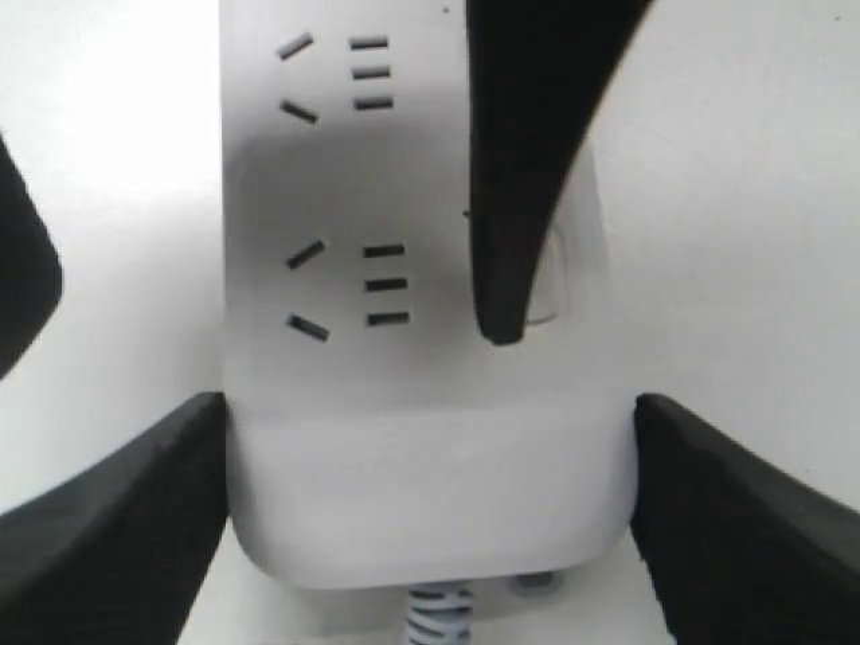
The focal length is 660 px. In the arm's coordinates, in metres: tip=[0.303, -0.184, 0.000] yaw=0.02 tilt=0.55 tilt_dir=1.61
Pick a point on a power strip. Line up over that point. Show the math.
Power strip: at (430, 458)
Where the gripper would land: (436, 469)
Offset right in the picture ≈ -0.001 m
Offset up in the picture ≈ 0.003 m
Picture right, in the arm's axes = (cos(yaw), sin(yaw)) = (cos(0.02), sin(0.02)) = (1.000, 0.020)
Picture up, in the arm's axes = (-sin(yaw), cos(yaw)) = (-0.020, 1.000)
Move = offset right × picture right + offset up × picture up = -0.001 × (1.000, 0.020) + 0.003 × (-0.020, 1.000) = (-0.001, 0.003) m
Goal = tip + move = (0.303, -0.184) + (-0.001, 0.003) = (0.302, -0.181) m
Distance to move = √((-0.001)² + 0.003²) = 0.003 m
Lined up before the move (within 0.02 m)? 0.003 < 0.02, so yes
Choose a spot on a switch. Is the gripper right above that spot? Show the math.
Switch: at (554, 288)
Where the gripper would land: (436, 469)
Offset right in the picture ≈ 0.020 m
Offset up in the picture ≈ 0.032 m
Picture right, in the arm's axes = (cos(yaw), sin(yaw)) = (cos(0.02), sin(0.02)) = (1.000, 0.020)
Picture up, in the arm's axes = (-sin(yaw), cos(yaw)) = (-0.020, 1.000)
Move = offset right × picture right + offset up × picture up = 0.020 × (1.000, 0.020) + 0.032 × (-0.020, 1.000) = (0.019, 0.032) m
Goal = tip + move = (0.303, -0.184) + (0.019, 0.032) = (0.322, -0.152) m
Distance to move = √(0.019² + 0.032²) = 0.037 m
Lined up (within 0.02 m)? 0.037 ≥ 0.02, so no
